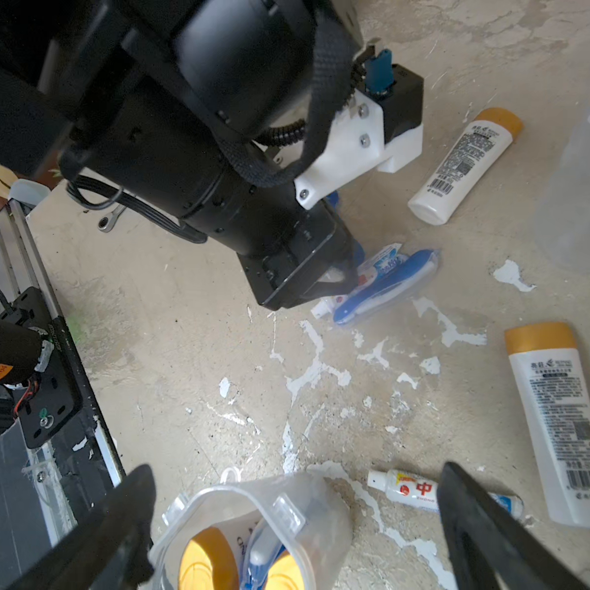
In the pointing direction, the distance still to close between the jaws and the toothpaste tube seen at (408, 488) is 91 mm.
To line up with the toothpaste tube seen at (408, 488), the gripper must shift right.
